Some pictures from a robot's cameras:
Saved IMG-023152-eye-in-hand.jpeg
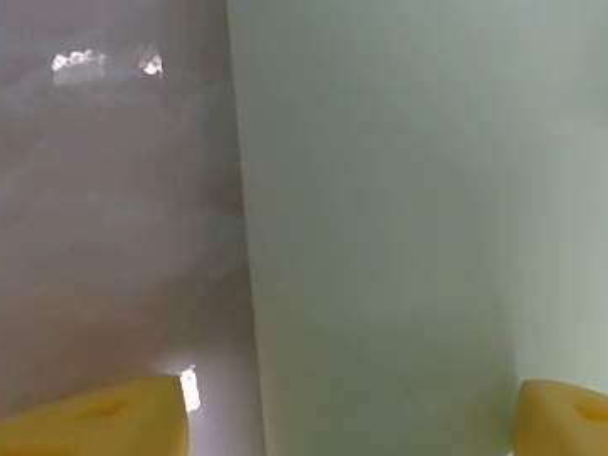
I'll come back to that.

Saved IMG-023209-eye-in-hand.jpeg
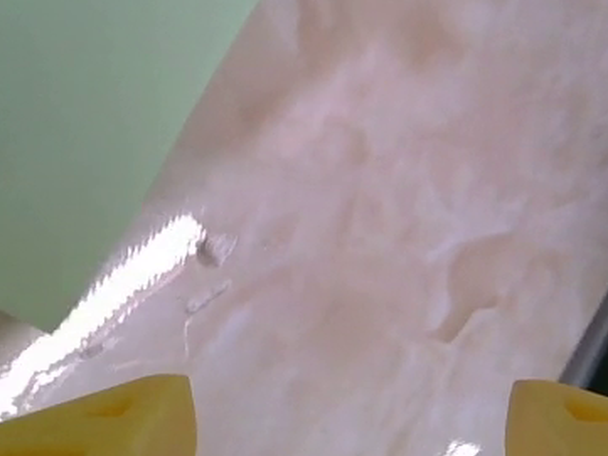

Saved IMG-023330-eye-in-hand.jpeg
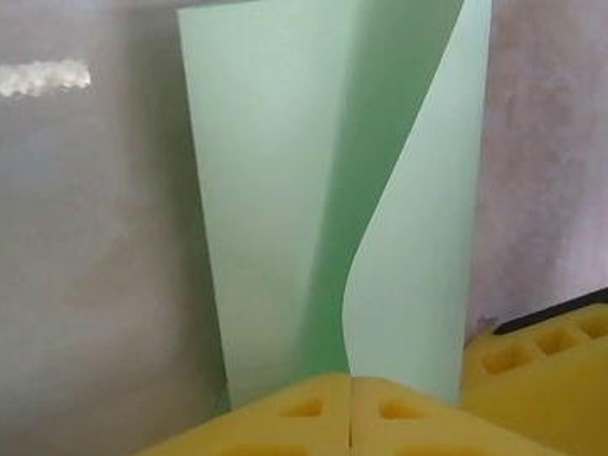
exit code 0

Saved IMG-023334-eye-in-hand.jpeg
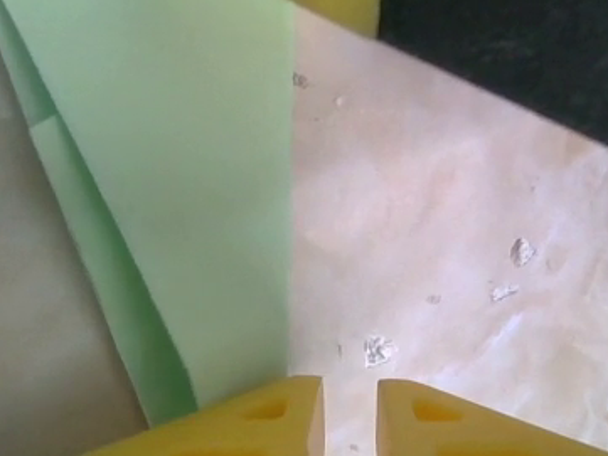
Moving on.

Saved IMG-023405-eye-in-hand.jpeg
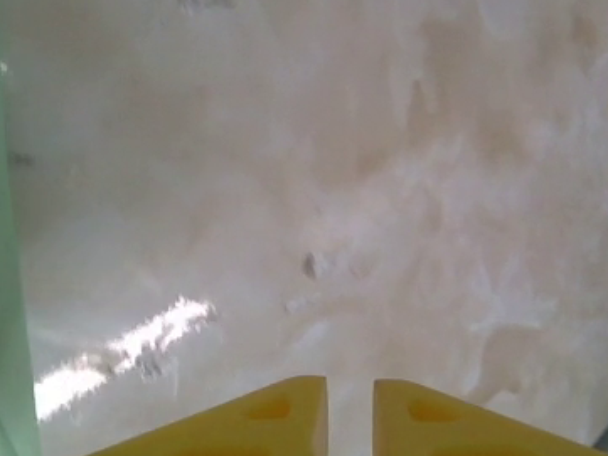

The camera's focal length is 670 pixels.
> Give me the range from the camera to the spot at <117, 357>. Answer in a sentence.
Its depth is about 5.5 inches.
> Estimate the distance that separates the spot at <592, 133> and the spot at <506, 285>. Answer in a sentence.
It's about 3.0 inches.
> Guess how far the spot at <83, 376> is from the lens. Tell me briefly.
Maybe 5.3 inches.
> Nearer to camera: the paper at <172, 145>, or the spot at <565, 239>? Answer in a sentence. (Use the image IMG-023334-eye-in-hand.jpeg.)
The paper at <172, 145> is the nearer one.
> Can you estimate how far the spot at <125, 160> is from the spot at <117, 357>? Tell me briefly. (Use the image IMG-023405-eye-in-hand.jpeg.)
About 1.6 inches, straight-line.
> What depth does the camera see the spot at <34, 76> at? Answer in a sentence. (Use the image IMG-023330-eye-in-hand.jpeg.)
That's 2.8 inches.
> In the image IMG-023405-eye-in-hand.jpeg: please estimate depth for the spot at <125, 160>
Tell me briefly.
About 5.2 inches.
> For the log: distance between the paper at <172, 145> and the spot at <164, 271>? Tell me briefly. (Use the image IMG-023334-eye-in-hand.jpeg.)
About 0.6 inches, straight-line.
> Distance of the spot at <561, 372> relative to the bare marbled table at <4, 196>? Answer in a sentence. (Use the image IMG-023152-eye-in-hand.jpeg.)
They're about 3.6 inches apart.
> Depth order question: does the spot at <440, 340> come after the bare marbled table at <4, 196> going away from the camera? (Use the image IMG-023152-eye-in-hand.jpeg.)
Yep
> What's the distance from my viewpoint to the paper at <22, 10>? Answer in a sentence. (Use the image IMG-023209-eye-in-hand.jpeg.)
The depth is 4.3 inches.
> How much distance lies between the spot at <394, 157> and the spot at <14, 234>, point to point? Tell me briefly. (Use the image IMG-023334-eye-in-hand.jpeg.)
Approximately 2.4 inches.
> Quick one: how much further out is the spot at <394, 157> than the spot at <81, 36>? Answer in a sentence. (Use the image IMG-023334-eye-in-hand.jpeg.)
The spot at <394, 157> is 1.5 inches farther back.
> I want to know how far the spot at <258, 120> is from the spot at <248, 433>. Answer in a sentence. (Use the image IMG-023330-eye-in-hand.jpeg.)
The distance is about 1.5 inches.
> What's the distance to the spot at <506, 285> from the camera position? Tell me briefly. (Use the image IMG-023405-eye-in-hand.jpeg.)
Somewhere near 9.0 inches.
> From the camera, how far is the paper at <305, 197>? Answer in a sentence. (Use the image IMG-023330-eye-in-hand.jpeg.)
I'd estimate 3.6 inches.
